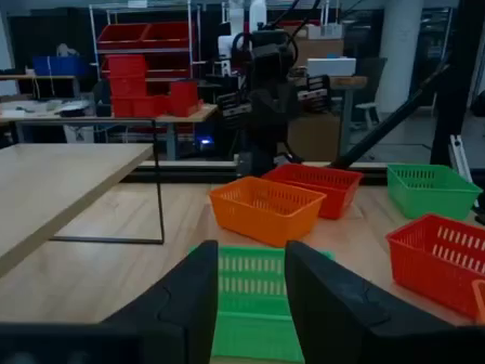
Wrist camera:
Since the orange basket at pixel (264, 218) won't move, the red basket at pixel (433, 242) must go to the left in the image to meet it.
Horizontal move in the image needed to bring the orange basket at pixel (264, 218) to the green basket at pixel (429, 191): right.
